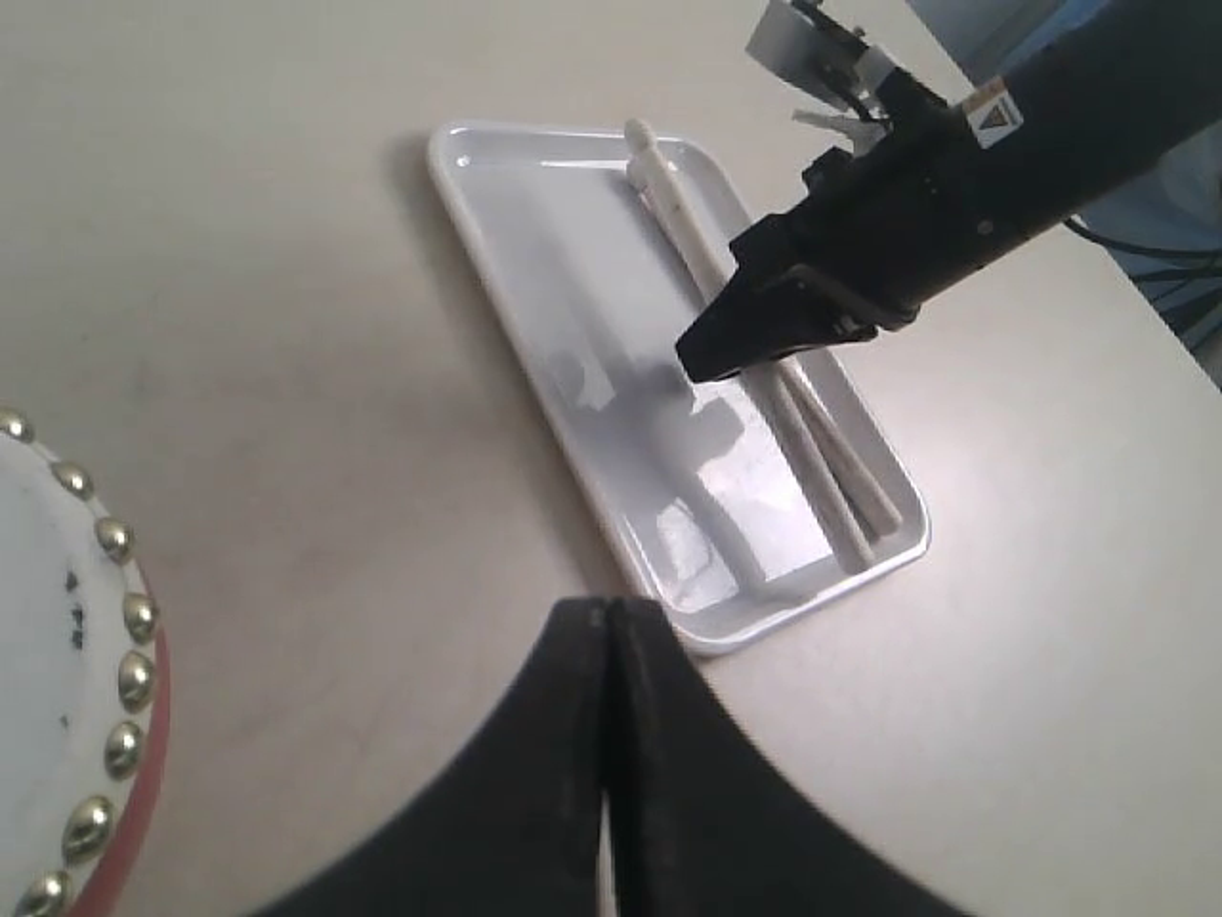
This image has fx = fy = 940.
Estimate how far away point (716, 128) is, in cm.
59.3
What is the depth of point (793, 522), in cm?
43.3
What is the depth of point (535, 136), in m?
0.467
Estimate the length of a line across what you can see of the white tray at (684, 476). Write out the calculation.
Physical size: about 26.4 cm
Opposite edges: (570, 130), (810, 610)
Size in pixels = sqrt((810 - 570)^2 + (610 - 130)^2) = 537 px
